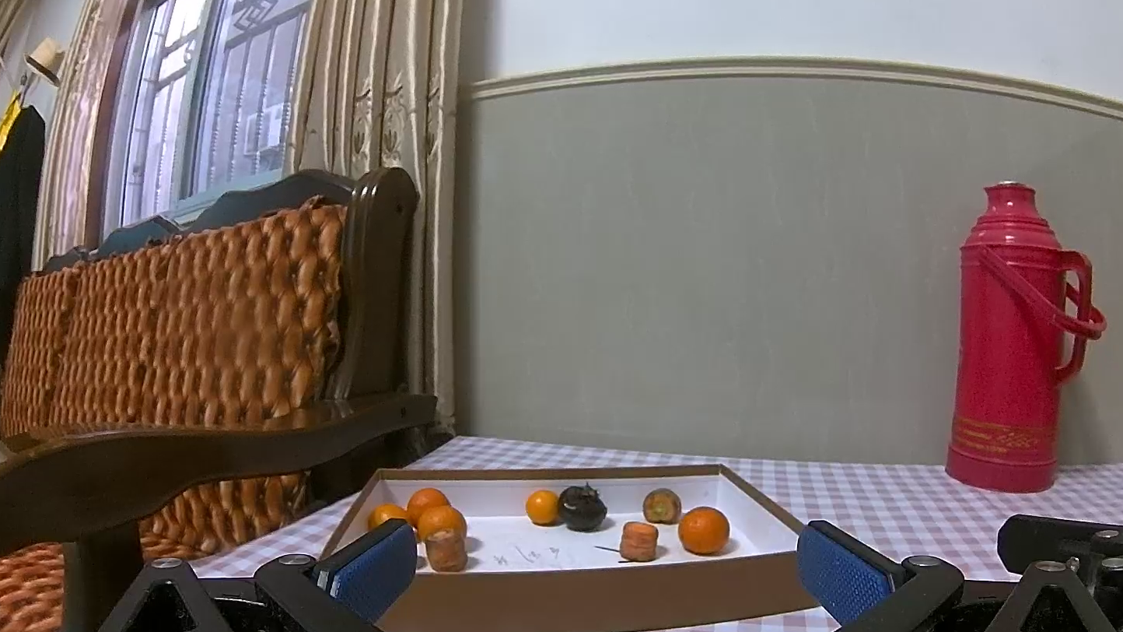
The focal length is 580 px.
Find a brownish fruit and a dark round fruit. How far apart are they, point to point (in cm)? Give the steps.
Brownish fruit: at (661, 505), depth ≈ 50.8 cm
Dark round fruit: at (581, 509), depth ≈ 48.1 cm
Offset across the image ≈ 7.0 cm
Depth offset = 50.8 − 48.1 = 2.7 cm
Straight-line distance = √(offset across the image² + depth offset²) = √(7.0² + 2.7²) = 7.5 cm
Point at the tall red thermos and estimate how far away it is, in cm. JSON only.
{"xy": [1006, 345], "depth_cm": 54.6}
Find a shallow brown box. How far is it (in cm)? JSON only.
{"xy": [577, 598], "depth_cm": 32.0}
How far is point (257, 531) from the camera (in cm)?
66.1
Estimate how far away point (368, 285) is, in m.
0.722
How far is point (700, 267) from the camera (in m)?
0.767
